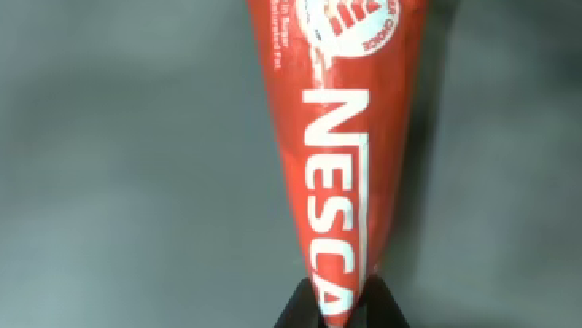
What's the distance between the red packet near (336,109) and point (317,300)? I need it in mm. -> 34
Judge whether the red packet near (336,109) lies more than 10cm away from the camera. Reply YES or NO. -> NO
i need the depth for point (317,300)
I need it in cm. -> 8.6
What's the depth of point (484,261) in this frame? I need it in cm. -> 9.2
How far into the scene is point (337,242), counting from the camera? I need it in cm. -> 7.6
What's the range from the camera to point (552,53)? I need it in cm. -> 8.2
